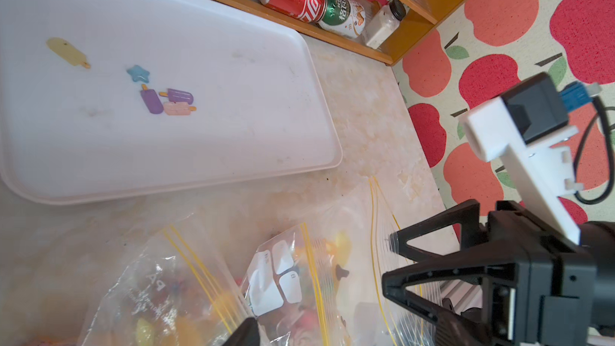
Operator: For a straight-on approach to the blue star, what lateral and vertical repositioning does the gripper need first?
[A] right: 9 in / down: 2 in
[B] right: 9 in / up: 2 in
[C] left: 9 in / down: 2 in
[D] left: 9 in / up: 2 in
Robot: D
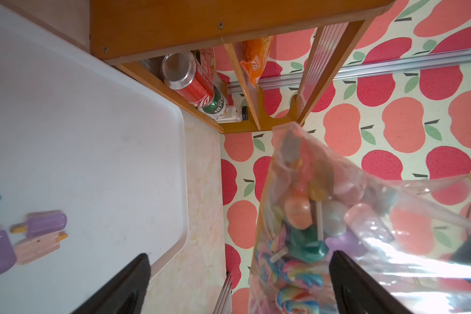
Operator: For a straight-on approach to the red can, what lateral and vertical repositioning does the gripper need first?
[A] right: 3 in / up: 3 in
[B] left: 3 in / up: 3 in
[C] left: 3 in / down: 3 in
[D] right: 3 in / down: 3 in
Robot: B
